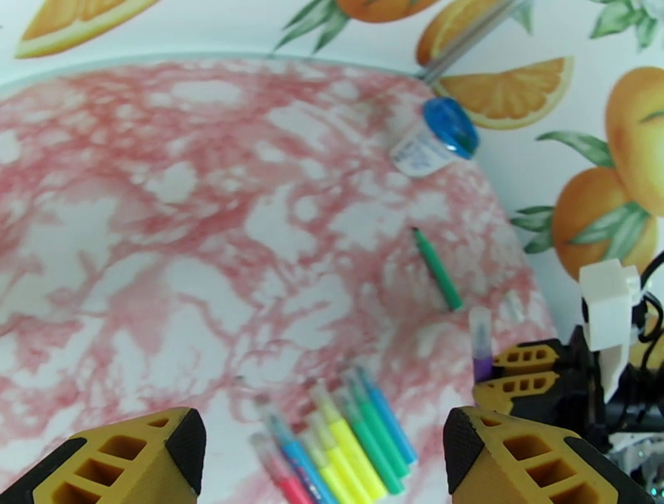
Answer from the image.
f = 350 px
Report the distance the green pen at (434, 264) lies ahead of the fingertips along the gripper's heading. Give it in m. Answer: roughly 0.318m
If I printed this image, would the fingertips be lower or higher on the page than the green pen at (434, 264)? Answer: lower
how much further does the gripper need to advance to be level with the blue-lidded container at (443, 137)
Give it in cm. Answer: roughly 36.0cm
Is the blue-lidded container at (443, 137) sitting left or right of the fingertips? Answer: right
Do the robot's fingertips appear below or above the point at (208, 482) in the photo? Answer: above
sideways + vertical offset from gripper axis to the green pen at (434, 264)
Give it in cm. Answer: 13.7cm to the right, then 12.2cm down
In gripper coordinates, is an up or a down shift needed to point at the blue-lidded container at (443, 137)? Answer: up
